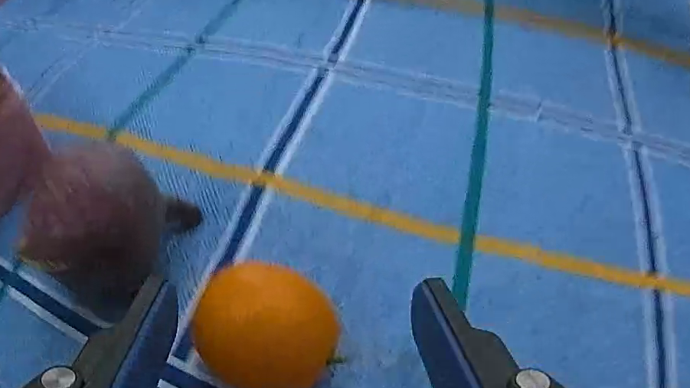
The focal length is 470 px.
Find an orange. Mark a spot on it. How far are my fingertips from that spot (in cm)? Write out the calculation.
Where the fingertips would meet: pixel (295, 293), depth ≈ 12.9 cm
Orange: pixel (267, 330), depth ≈ 11.1 cm
Ahead = object depth - fingertip depth = 11.1 - 12.9 = -1.8 cm
Right of the fingertips ≈ -0.7 cm
Down from the fingertips ≈ 0.4 cm
Distance = sqrt(ahead^2 + right^2 + down^2) = sqrt((-1.8)^2 + (-0.7)^2 + 0.4^2) = 2.0 cm
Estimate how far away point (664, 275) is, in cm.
12.9
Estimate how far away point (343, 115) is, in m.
0.201
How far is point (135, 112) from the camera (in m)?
0.216
